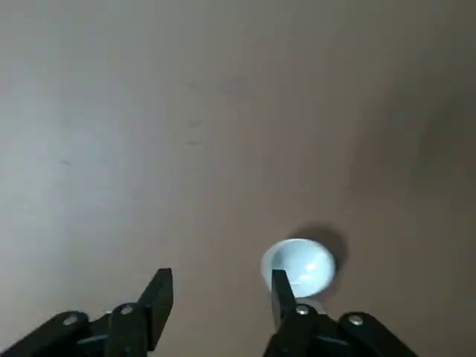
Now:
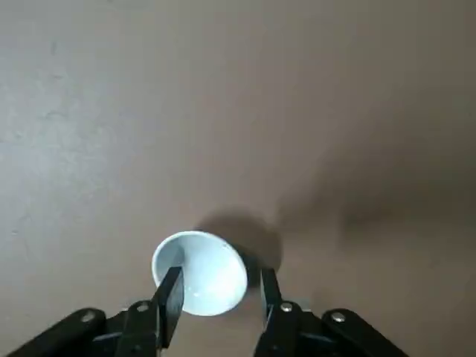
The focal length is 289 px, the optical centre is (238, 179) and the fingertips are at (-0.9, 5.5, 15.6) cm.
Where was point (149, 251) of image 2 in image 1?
[257, 256]
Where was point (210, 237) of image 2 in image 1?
[310, 240]
